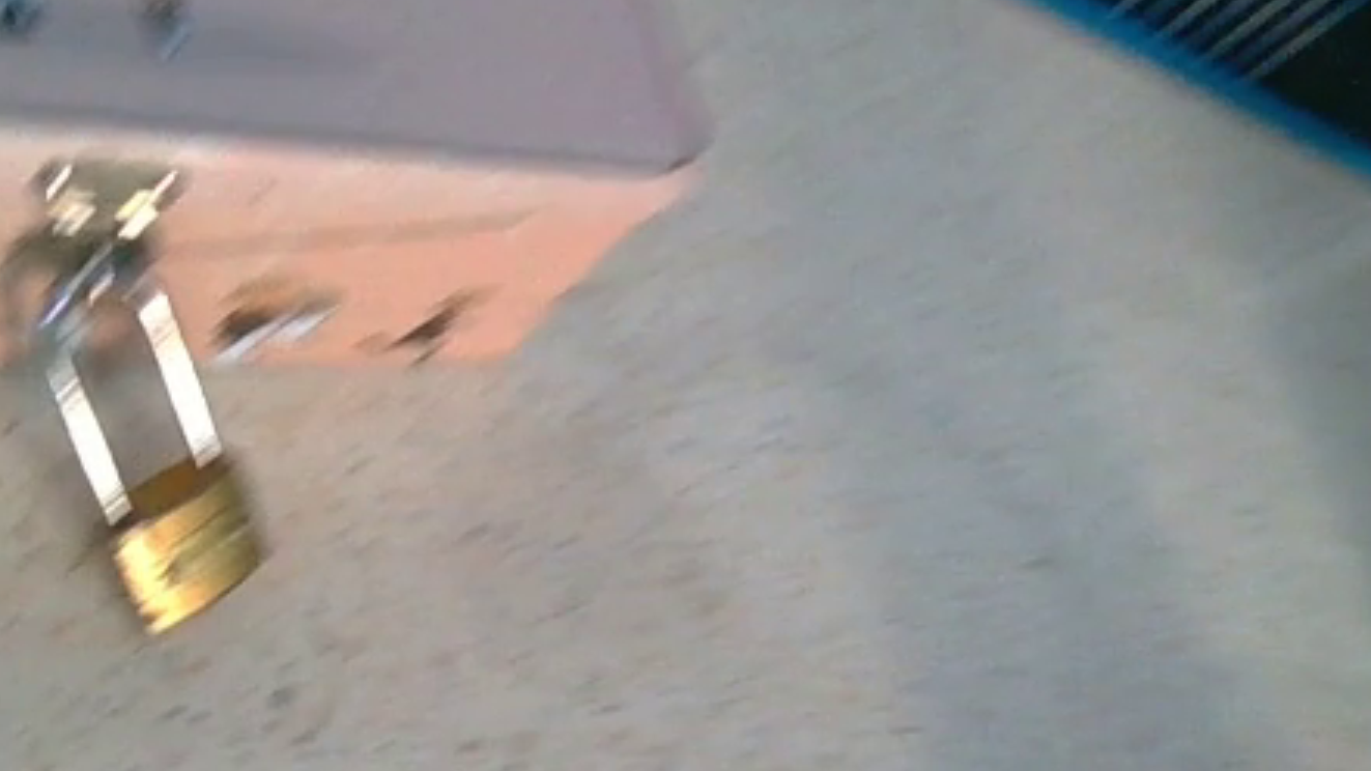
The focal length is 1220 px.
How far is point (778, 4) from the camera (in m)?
0.45
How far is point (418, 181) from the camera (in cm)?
21.9
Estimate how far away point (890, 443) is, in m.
0.38
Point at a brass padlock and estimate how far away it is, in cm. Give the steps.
Position in the image: (184, 523)
Opposite edges: (61, 408), (198, 376)
Size in pixels = sqrt((198 - 61)^2 + (408 - 376)^2) = 141 px
True size ≈ 2.5 cm
Depth = focal length * true size / size in pixels = 1220 * 2.5 / 141 = 21.6 cm
